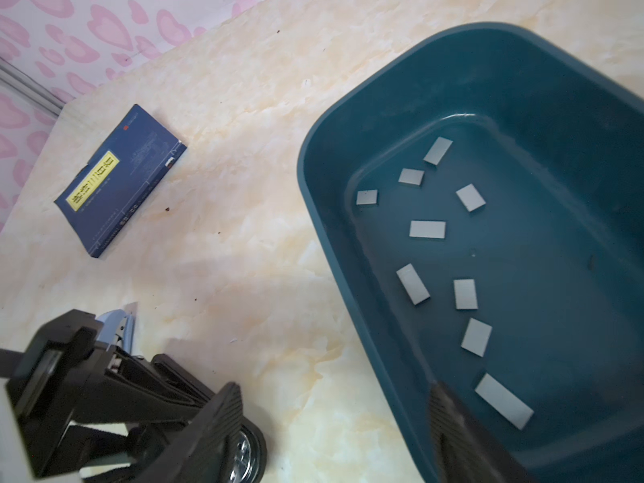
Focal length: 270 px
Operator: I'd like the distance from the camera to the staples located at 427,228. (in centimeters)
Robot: It's 20.0 centimetres away.
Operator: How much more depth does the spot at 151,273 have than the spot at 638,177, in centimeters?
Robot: The spot at 151,273 sits 19.1 centimetres further back.
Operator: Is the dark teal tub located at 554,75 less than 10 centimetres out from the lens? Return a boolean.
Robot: False
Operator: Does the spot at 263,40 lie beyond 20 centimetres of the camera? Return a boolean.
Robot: True
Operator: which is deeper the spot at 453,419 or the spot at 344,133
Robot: The farther one is the spot at 344,133.
